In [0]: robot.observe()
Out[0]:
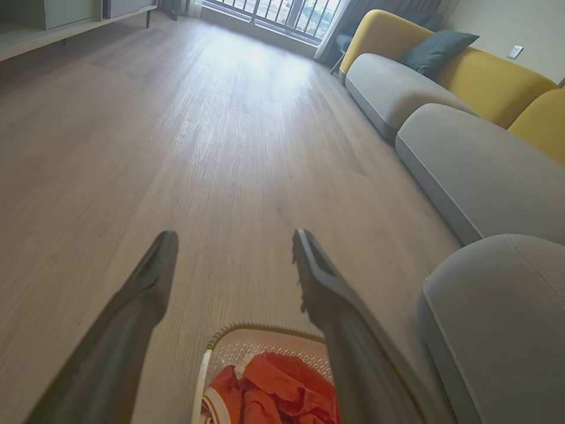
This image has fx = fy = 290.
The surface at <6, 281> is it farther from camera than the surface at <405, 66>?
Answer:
No
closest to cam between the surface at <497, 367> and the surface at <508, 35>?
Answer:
The surface at <497, 367> and the surface at <508, 35> differ in depth, and the closer of them is the surface at <497, 367>.
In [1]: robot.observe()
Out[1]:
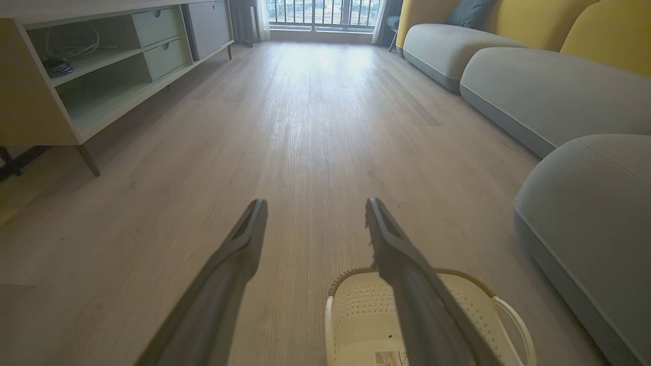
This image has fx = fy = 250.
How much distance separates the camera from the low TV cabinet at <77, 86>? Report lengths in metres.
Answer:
The estimated depth of the low TV cabinet at <77, 86> from the camera is 1.14 m.
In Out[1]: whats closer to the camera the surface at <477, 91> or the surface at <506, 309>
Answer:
Between the surface at <477, 91> and the surface at <506, 309>, the one closer to the camera is the surface at <506, 309>.
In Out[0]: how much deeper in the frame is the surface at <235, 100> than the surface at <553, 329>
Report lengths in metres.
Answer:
The depth gap between the surface at <553, 329> and the farther surface at <235, 100> is 1.10 m.
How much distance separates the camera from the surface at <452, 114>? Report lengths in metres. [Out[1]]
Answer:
Relative to the camera, the surface at <452, 114> sits at a depth of 1.47 m.
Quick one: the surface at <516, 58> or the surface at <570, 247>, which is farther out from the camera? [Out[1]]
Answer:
Looking at the surface at <570, 247> and the surface at <516, 58>, the one further back is the surface at <516, 58>.
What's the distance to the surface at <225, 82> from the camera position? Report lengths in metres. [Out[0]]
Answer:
In camera coordinates, the surface at <225, 82> has a depth of 1.78 m.
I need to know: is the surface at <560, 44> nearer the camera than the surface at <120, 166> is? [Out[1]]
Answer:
No
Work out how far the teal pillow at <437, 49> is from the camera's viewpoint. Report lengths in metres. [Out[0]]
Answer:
The teal pillow at <437, 49> sits 2.32 m from the camera.
